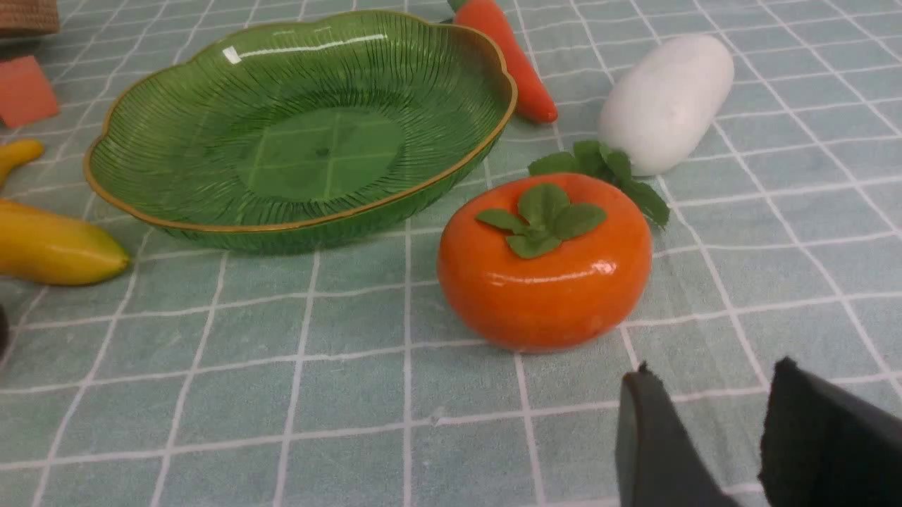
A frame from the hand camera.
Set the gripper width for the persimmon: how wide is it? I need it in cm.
Maybe 8.5cm.
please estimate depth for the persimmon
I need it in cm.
23.7cm.
